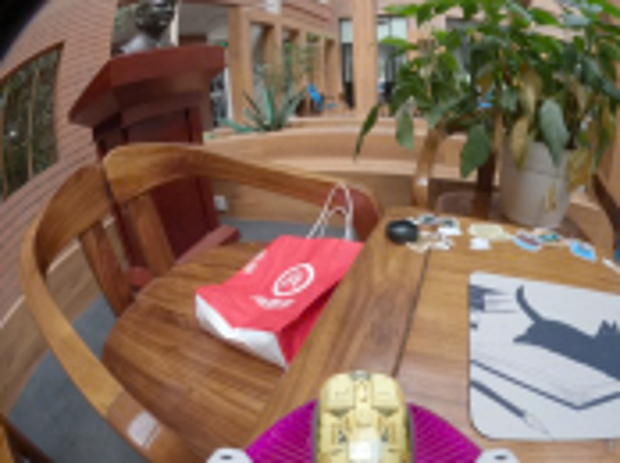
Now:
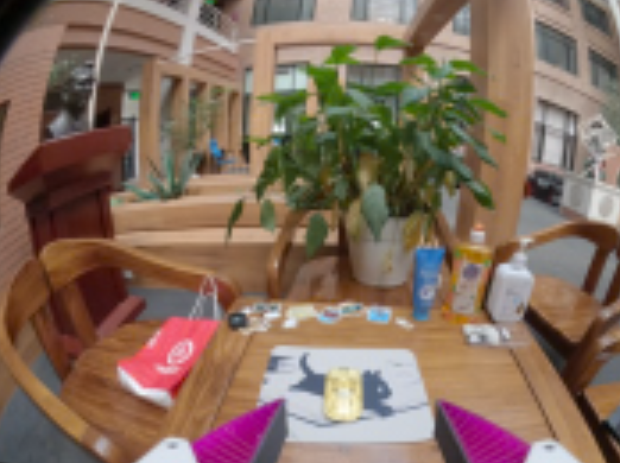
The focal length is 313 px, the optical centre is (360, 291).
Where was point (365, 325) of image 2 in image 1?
[573, 260]
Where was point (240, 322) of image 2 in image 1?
[407, 234]
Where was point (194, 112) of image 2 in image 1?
[289, 56]
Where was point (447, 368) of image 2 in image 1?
out of view
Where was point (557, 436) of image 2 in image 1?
out of view
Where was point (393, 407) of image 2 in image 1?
out of view
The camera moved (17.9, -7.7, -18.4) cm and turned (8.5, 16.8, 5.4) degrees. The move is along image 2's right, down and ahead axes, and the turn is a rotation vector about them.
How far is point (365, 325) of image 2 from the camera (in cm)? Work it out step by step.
In image 1: (573, 260)
Lens distortion: too large to triangulate
Depth ≈ 63.7 cm
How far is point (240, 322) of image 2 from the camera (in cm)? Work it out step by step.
In image 1: (407, 234)
Lens distortion: too large to triangulate
Depth ≈ 59.1 cm
